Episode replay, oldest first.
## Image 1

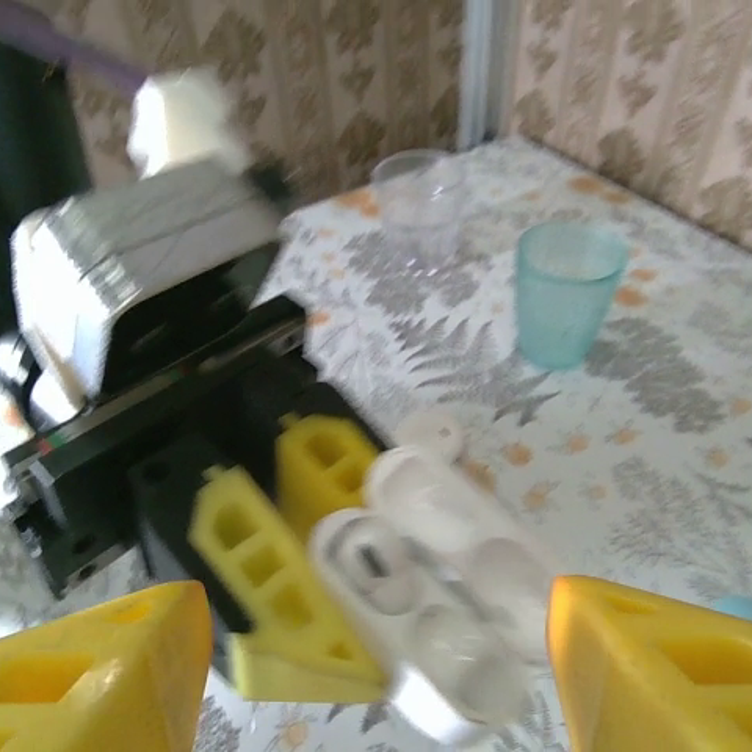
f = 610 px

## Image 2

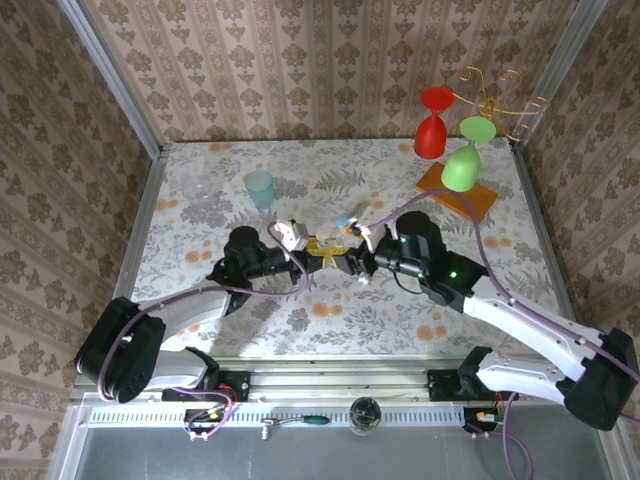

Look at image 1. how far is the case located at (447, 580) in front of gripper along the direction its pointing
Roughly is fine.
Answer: About 39 millimetres.
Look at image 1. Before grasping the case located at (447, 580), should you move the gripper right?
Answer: Yes.
